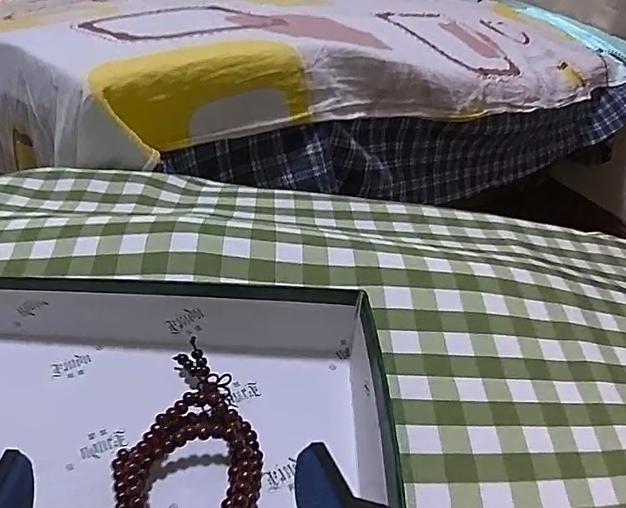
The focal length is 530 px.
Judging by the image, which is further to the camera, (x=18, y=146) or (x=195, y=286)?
(x=18, y=146)

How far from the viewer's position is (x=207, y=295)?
0.218 metres

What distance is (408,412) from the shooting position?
21.7cm

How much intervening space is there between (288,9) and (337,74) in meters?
0.294

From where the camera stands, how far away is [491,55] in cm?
87.0

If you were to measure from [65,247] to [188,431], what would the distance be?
0.516ft

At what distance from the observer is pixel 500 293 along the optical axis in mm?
290

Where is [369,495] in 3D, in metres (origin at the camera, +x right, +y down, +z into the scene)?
(0.023, 0.081, 0.168)

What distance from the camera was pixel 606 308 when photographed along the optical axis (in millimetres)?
301

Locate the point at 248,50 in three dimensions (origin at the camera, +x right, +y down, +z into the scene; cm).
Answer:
(-5.1, -19.6, 47.8)

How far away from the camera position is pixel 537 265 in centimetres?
32.8

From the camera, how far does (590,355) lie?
0.263 metres

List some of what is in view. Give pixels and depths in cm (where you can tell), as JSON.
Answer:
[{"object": "shallow white-lined box", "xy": [366, 359], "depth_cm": 20.5}, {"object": "dark red bead bracelet", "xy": [191, 496]}]

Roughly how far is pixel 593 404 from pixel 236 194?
29.4cm

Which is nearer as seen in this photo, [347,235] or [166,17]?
[347,235]

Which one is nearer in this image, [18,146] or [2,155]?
[18,146]

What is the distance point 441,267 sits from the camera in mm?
300

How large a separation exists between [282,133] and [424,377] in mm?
341
